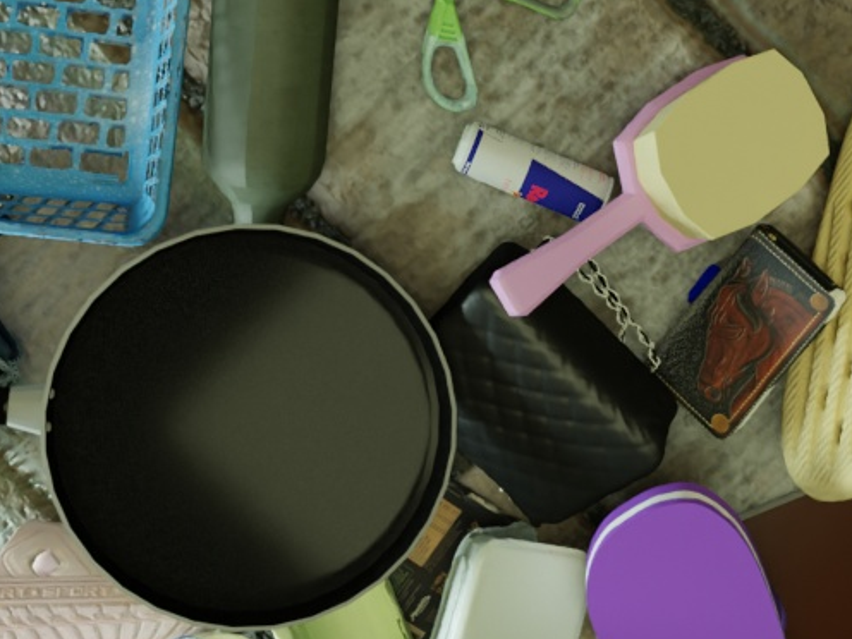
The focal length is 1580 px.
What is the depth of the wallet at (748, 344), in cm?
95.0
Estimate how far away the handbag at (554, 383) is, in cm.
96.4
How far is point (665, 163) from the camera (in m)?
0.880
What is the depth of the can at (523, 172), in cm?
94.7
